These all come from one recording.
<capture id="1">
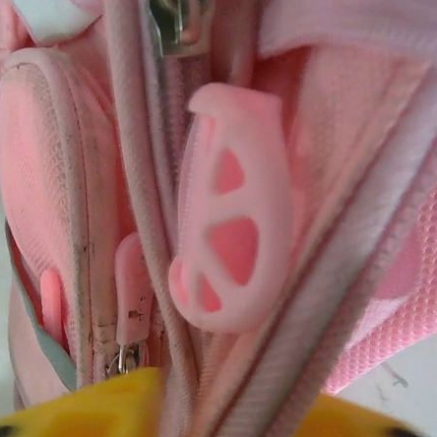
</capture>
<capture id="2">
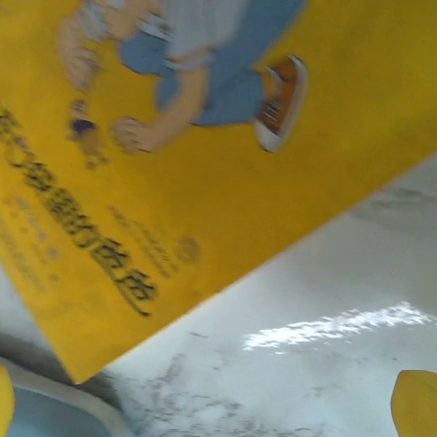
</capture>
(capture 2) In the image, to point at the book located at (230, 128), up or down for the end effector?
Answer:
Up
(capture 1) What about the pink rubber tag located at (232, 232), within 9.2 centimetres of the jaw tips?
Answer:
Yes
